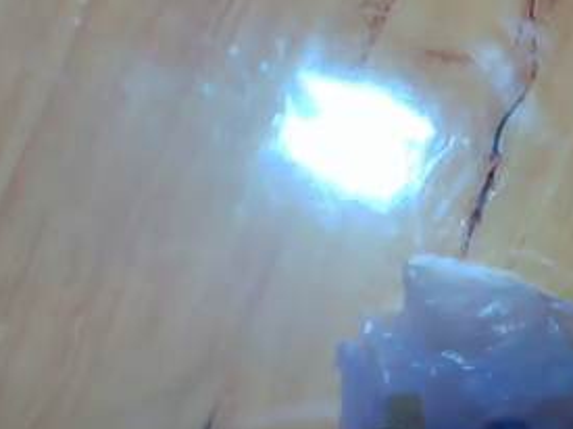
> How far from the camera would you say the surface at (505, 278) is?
Roughly 12 inches.
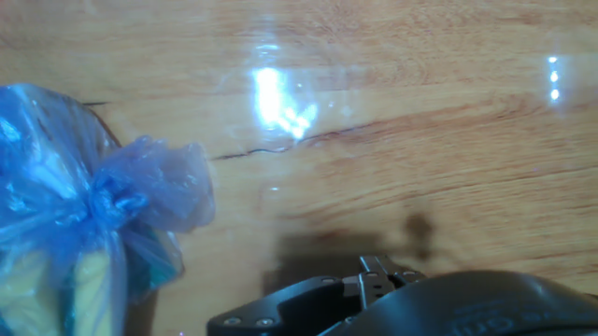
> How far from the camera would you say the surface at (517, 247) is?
Roughly 16 inches.
